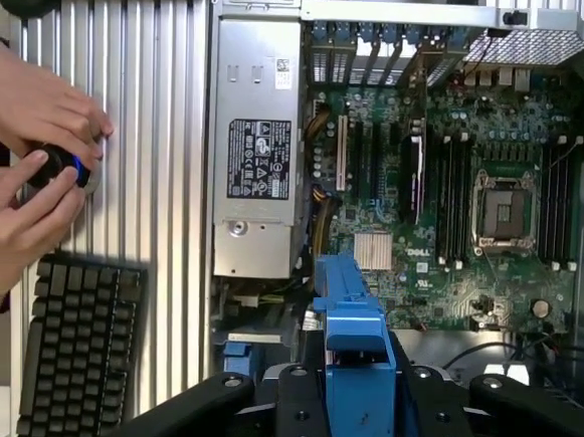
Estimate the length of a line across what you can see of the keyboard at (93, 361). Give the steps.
Actual span ≈ 12.3 cm
Edge pixels: (26, 353), (132, 367)
Span in the image = √((132 − 26)² + (367 − 353)²) = 107 px
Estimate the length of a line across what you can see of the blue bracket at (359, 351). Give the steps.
Actual span ≈ 1.9 cm
Edge pixels: (327, 356), (391, 348)
Span in the image = √((391 − 327)² + (356 − 348)²) = 64 px
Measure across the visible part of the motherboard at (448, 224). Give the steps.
Actual span ≈ 29.3 cm
Edge pixels: (448, 83), (448, 329)
Span in the image = 329 − 83 = 246 px
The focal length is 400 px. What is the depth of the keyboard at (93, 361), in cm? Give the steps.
Depth = focal length × actual span / span in the image = 400 × 12.3 / 107 = 46.0 cm
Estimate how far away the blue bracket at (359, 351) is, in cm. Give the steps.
Depth = focal length × actual span / span in the image = 400 × 1.9 / 64 = 11.9 cm
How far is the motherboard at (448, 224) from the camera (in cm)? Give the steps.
Depth = focal length × actual span / span in the image = 400 × 29.3 / 246 = 47.6 cm
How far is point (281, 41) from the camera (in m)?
0.318
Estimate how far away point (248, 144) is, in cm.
32.2
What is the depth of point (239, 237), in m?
0.327
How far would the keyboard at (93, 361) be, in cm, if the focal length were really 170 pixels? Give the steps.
Depth = focal length × actual span / span in the image = 170 × 12.3 / 107 = 19.5 cm
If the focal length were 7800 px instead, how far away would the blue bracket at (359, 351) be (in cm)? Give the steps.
Depth = focal length × actual span / span in the image = 7800 × 1.9 / 64 = 231.6 cm
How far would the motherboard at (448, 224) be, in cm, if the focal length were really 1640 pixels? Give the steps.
Depth = focal length × actual span / span in the image = 1640 × 29.3 / 246 = 195.3 cm
